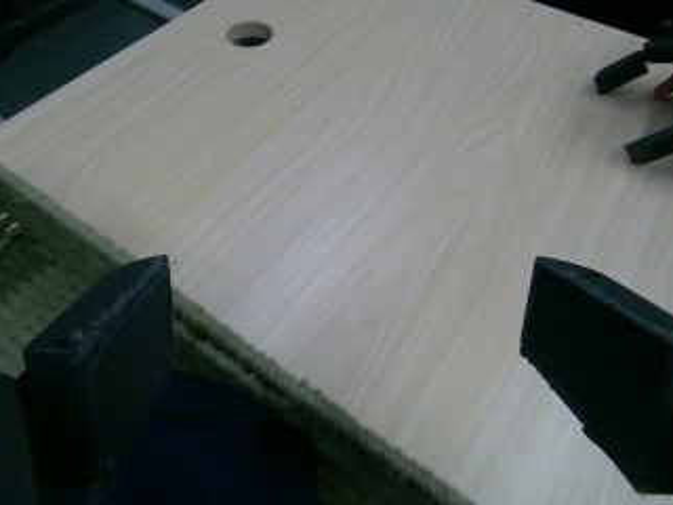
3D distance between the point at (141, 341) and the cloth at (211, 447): 187mm.
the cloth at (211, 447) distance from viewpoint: 240mm.
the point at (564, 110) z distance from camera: 435mm.
